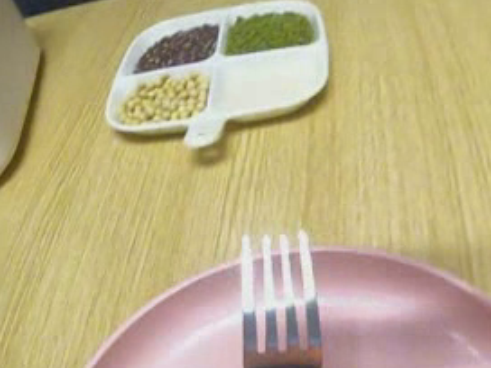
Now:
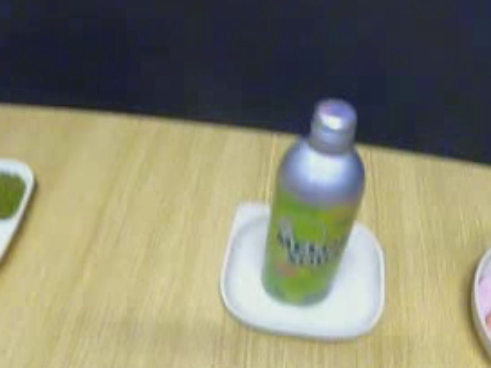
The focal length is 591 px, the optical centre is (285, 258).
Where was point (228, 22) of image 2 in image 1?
out of view
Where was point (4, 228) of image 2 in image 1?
[312, 51]
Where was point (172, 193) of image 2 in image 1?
[484, 5]
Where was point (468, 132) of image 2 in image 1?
out of view
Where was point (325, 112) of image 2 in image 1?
out of view
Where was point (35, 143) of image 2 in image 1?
out of view
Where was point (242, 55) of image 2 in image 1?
out of view
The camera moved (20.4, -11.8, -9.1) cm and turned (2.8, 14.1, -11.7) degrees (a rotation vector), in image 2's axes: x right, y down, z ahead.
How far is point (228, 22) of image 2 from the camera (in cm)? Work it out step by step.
In image 1: out of view, so can't triangulate
Depth by eye ≈ 60.7 cm
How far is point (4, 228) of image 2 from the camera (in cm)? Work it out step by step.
In image 1: (312, 51)
Lens distortion: too large to triangulate
Depth by eye ≈ 48.8 cm
